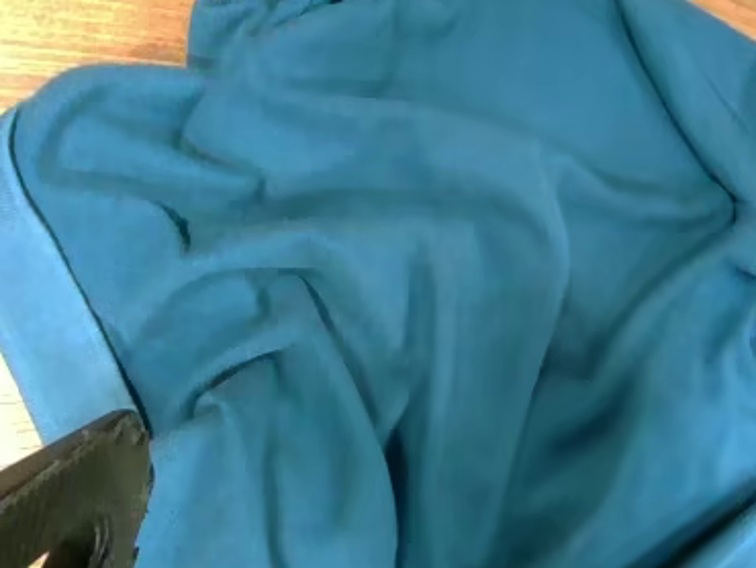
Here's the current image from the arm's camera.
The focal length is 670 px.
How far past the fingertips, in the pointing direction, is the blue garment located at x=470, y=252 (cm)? In the pointing direction, the distance still to close between the jaws and the blue garment located at x=470, y=252 is 20.4 cm.
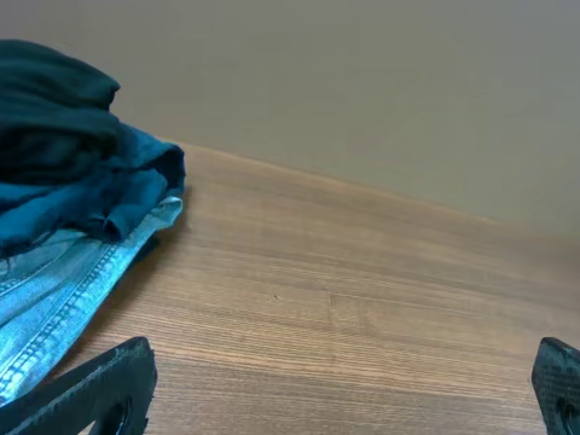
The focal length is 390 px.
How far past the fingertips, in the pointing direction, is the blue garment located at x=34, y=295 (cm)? In the pointing direction, the distance still to close between the jaws and the blue garment located at x=34, y=295 is 13.3 cm.
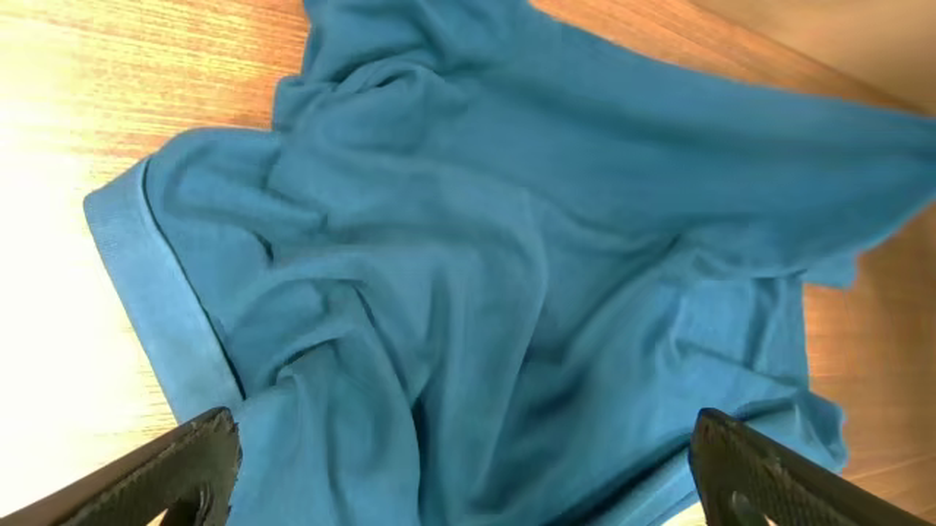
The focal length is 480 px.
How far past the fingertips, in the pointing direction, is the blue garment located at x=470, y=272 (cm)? In the pointing direction, the distance still to close between the jaws and the blue garment located at x=470, y=272 is 20.3 cm.
